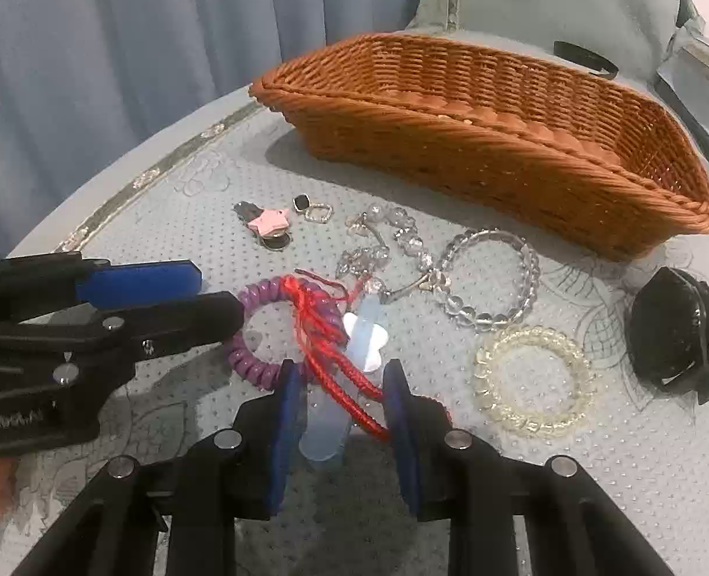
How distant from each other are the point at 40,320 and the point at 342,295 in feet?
0.653

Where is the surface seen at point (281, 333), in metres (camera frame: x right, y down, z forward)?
(-0.032, 0.020, 0.153)

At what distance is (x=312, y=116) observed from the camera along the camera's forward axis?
0.192m

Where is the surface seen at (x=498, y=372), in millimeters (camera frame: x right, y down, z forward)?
(58, 34, 133)

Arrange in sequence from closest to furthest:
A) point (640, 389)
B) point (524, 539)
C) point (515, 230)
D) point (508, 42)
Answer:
point (524, 539) → point (640, 389) → point (515, 230) → point (508, 42)

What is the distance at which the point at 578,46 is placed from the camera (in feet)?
2.181

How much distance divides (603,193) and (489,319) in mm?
78

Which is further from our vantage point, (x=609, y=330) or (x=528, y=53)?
(x=528, y=53)

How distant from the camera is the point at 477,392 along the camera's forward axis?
12.9 centimetres

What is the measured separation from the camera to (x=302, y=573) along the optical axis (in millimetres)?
89

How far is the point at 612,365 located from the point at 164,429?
0.197 metres

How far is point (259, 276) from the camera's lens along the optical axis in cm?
17.5

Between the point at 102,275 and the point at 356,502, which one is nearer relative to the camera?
the point at 356,502

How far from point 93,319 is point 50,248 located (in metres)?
0.229

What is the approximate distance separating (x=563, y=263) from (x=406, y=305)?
93 mm

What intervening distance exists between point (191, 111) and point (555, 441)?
606 mm

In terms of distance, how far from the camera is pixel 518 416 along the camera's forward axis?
4.74 inches

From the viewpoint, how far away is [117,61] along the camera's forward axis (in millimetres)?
343

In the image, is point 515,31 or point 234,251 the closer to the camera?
point 234,251

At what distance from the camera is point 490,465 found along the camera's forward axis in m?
0.070

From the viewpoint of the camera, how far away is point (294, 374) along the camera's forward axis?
0.106 m

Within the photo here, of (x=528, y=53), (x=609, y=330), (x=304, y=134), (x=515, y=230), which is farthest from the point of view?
(x=528, y=53)

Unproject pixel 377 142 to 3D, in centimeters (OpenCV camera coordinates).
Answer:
(1.4, -8.4, 19.6)
